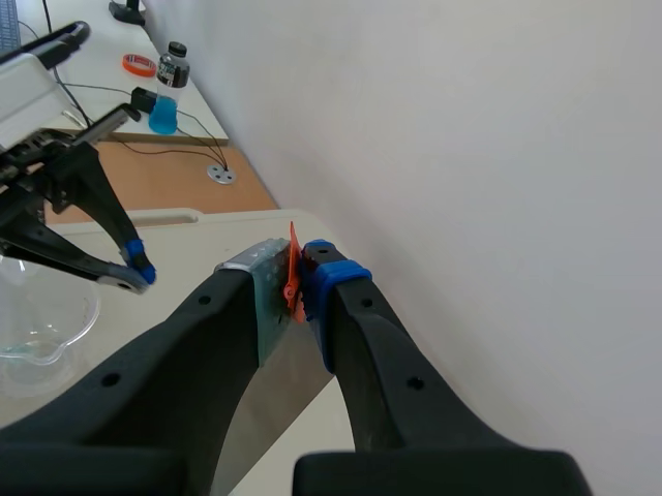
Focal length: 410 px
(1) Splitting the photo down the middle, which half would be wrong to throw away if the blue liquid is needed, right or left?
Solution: Left.
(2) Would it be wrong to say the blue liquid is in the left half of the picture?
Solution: No.
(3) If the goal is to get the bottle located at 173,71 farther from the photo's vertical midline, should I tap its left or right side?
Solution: Right.
